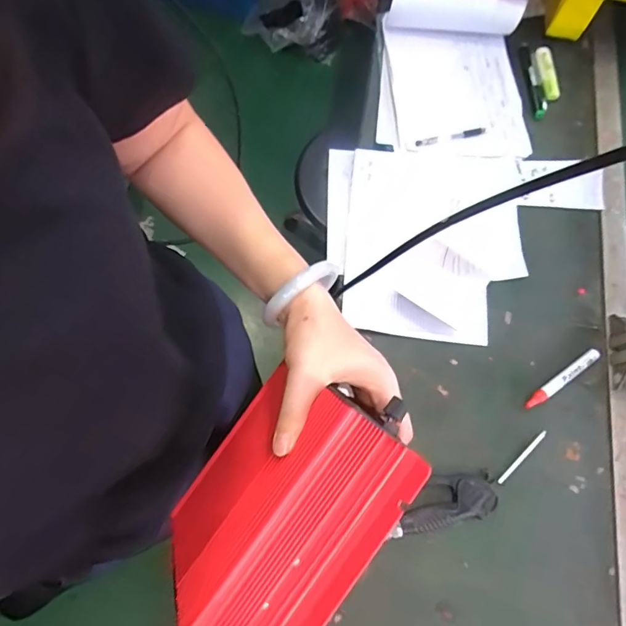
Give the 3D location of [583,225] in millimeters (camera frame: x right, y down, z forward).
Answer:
(421, -137, 719)

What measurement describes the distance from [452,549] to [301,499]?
376 millimetres

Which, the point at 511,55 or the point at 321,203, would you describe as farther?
the point at 321,203

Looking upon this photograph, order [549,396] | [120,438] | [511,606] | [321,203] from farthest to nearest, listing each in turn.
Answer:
[321,203] > [549,396] > [511,606] > [120,438]

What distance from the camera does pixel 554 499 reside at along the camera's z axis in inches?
23.06

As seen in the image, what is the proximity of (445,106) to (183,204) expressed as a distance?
565 mm

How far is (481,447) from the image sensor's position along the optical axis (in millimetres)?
603

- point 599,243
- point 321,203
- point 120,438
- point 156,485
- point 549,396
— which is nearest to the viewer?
point 120,438

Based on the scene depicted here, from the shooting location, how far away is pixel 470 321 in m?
0.660

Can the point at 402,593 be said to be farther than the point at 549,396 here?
No

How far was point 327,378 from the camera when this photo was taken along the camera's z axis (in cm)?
32.0

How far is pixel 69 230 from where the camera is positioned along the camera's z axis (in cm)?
19.9

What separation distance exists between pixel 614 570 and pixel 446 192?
0.561m

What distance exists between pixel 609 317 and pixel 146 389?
2.139 feet

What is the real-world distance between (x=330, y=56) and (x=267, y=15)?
28.6 cm

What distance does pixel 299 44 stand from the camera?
1475 mm

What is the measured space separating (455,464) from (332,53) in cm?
140.5

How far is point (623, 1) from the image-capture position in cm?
70.9

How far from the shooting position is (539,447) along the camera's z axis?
0.602m

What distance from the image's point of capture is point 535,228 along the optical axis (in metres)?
0.722

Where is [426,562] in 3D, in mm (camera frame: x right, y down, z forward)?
(141, 308, 572)

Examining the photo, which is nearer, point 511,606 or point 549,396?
point 511,606

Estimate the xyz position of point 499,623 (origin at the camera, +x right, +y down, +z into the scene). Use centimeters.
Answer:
(21.9, 36.4, 54.3)
